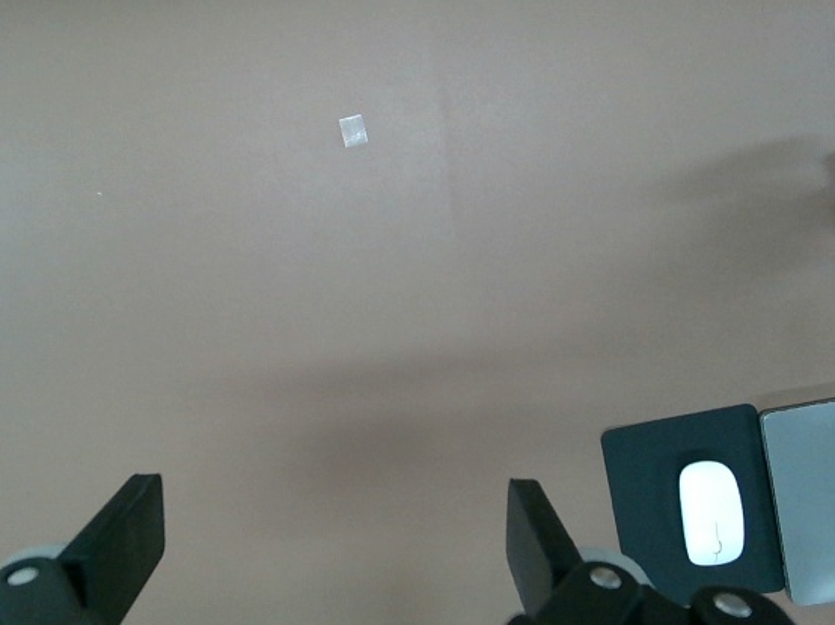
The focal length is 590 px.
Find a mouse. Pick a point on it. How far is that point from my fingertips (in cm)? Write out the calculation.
Where the fingertips would meet: at (337, 490), depth ≈ 16.4 cm
Mouse: at (710, 512), depth ≈ 59.5 cm
Forward = object depth - fingertip depth = 59.5 - 16.4 = 43.1 cm
Right of the fingertips ≈ 35.6 cm
Down from the fingertips ≈ 18.7 cm
Total distance = sqrt(forward^2 + right^2 + down^2) = sqrt(43.1^2 + 35.6^2 + 18.7^2) = 58.9 cm
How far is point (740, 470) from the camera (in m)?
0.599
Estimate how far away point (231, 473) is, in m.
0.637
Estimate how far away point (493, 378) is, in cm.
61.3
